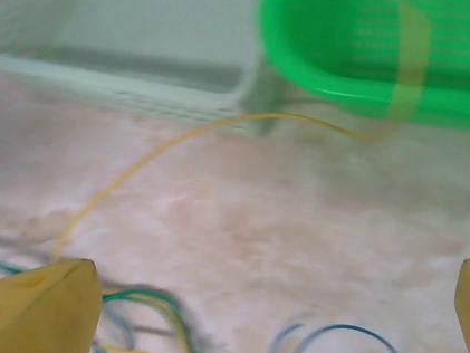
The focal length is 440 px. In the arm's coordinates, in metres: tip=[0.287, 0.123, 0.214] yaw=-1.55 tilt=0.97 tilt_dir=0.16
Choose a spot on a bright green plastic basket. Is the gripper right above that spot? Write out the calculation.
Bright green plastic basket: at (387, 97)
Going straight down, the gripper lands at: (344, 330)
Error right in the picture ≈ 0.037 m
Error up in the picture ≈ 0.104 m
Picture right, in the arm's axes = (cos(yaw), sin(yaw)) = (cos(-1.55), sin(-1.55)) = (0.021, -1.000)
Picture up, in the arm's axes = (-sin(yaw), cos(yaw)) = (1.000, 0.021)
Move = error right × picture right + error up × picture up = 0.037 × (0.021, -1.000) + 0.104 × (1.000, 0.021) = (0.105, -0.035) m
Target = tip + move = (0.287, 0.123) + (0.105, -0.035) = (0.392, 0.088) m
Distance to move = √(0.105² + (-0.035)²) = 0.111 m
Lined up (within 0.02 m)? 0.111 ≥ 0.02, so no
